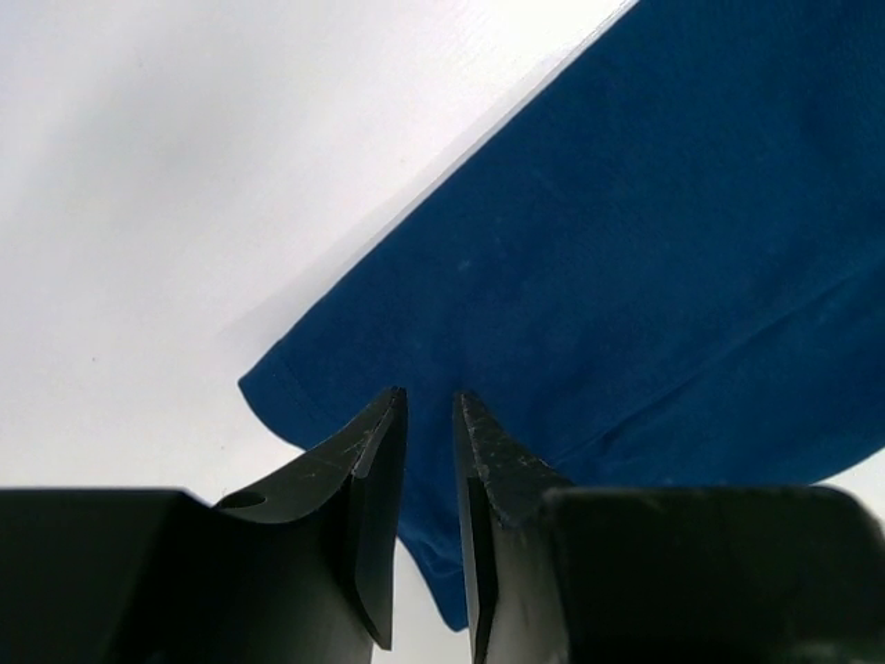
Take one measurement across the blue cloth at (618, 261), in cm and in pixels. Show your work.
True span ≈ 17.4 cm
Edges: (499, 131), (819, 480)
Span in the image = √((819 - 499)² + (480 - 131)²) = 473 px
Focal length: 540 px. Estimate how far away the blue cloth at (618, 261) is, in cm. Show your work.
Distance from the camera = focal length × true span / span in the image = 540 × 17.4 / 473 = 19.9 cm
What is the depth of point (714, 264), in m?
0.19
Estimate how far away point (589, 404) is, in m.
0.21
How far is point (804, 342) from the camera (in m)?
0.19
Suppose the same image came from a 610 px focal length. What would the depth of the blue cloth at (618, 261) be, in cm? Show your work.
Distance from the camera = focal length × true span / span in the image = 610 × 17.4 / 473 = 22.4 cm
